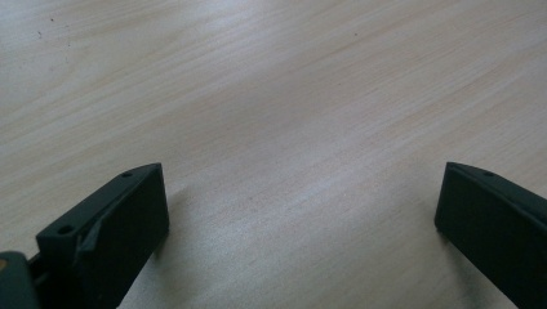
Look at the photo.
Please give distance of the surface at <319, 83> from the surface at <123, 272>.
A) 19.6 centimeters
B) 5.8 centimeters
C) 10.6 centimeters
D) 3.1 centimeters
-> C) 10.6 centimeters
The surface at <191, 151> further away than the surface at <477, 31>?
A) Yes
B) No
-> B) No
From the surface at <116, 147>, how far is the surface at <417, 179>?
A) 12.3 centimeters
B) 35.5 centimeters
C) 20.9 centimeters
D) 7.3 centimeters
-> A) 12.3 centimeters
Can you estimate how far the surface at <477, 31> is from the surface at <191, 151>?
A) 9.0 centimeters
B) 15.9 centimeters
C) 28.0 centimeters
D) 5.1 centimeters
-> B) 15.9 centimeters
